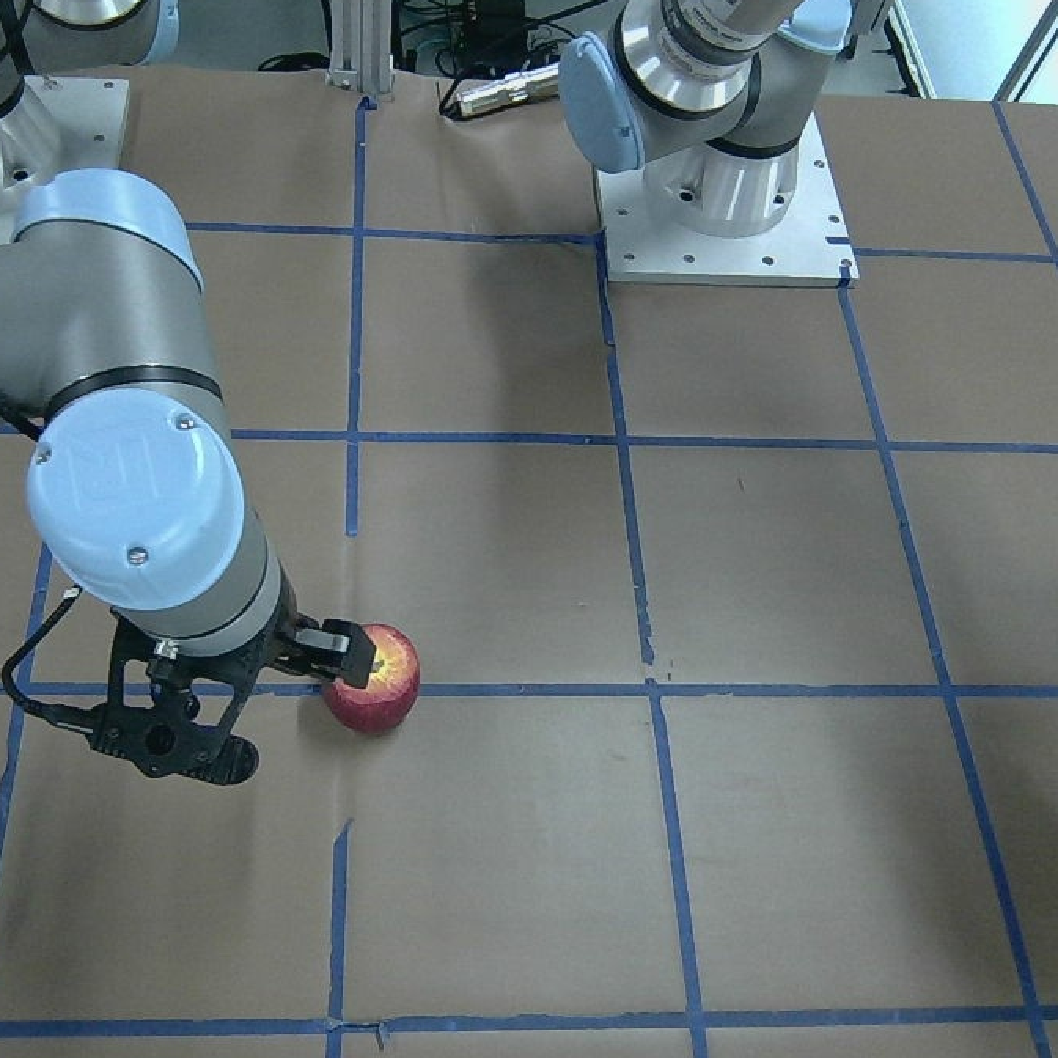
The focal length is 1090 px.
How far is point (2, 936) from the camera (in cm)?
75.1
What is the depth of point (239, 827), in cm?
79.7
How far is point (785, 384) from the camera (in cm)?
102.7
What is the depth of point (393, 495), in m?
0.94
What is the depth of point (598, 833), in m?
0.81
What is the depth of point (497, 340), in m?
1.03
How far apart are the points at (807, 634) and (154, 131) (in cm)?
82.5
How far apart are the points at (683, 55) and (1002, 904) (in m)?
0.67
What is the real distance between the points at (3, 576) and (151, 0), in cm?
50.1
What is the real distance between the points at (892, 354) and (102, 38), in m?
0.77
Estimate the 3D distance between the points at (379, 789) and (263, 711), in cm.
11.0
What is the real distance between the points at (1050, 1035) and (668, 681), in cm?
34.8
